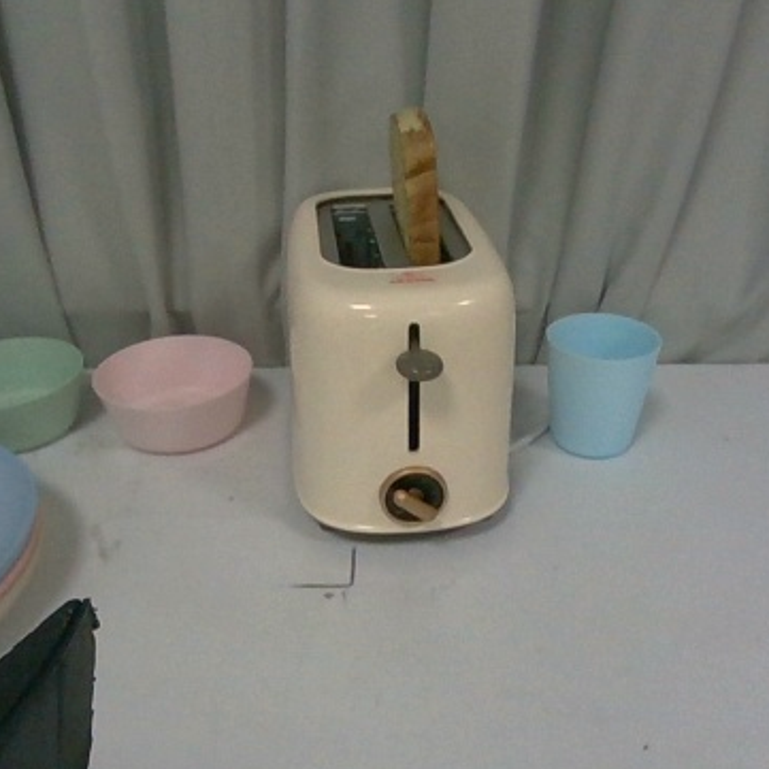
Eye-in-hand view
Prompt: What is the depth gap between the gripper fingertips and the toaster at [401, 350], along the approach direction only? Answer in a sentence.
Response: Along where the gripper points, the separation between its tips and the toaster at [401, 350] is 328mm.

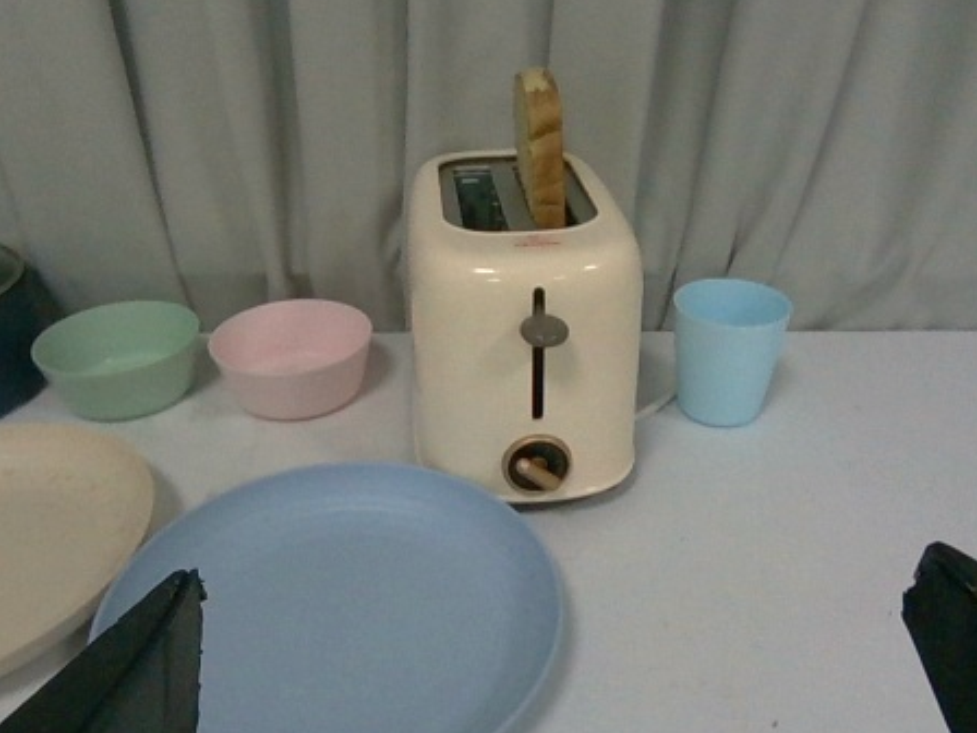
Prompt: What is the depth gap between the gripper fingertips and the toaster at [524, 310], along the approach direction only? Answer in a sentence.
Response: Along where the gripper points, the separation between its tips and the toaster at [524, 310] is 330mm.

